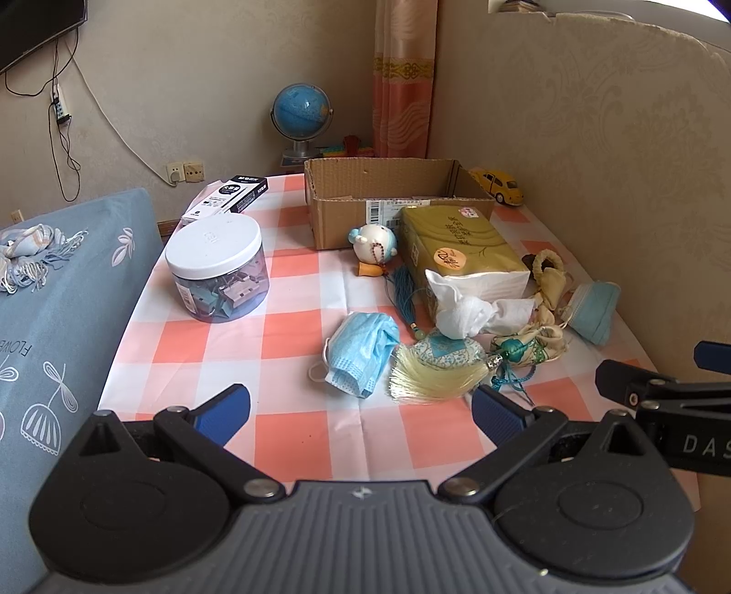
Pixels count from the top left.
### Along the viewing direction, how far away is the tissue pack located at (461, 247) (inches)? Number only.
12.3

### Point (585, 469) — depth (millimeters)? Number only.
57

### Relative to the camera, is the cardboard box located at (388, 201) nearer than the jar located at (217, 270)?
no

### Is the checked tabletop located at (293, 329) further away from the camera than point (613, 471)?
yes

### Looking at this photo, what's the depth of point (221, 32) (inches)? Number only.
34.6

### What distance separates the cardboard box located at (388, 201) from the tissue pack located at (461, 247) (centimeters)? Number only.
10.6

